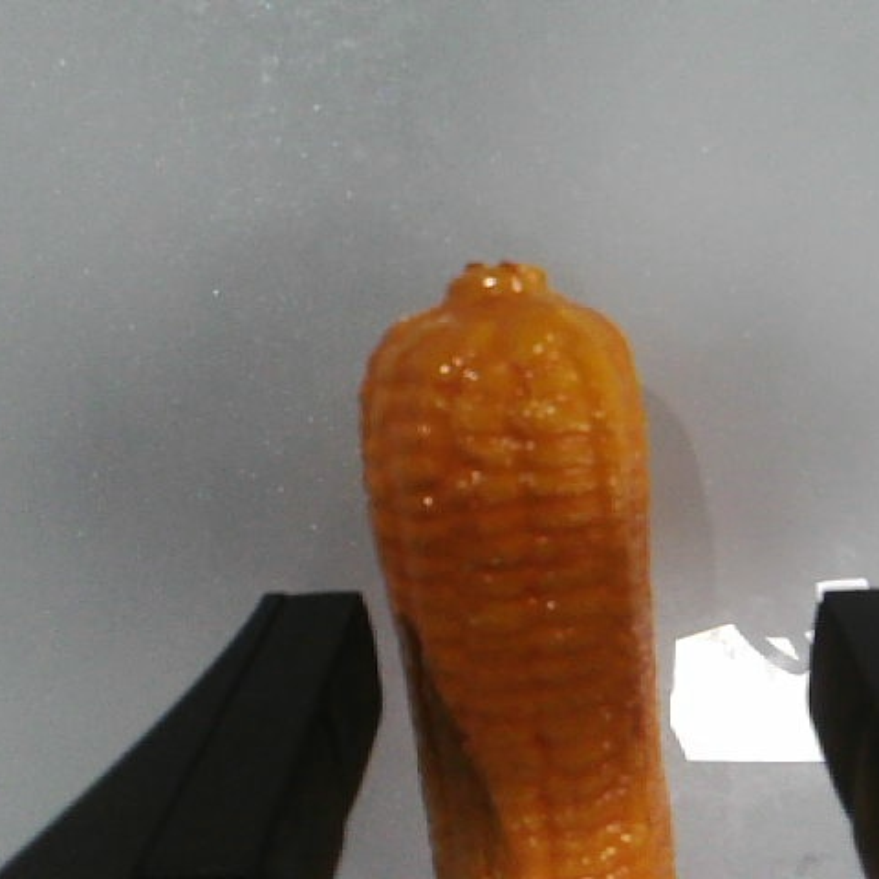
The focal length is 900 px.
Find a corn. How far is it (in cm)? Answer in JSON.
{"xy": [506, 422], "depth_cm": 12.3}
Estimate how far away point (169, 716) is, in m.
0.09
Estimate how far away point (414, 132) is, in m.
0.17
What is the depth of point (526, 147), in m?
0.17
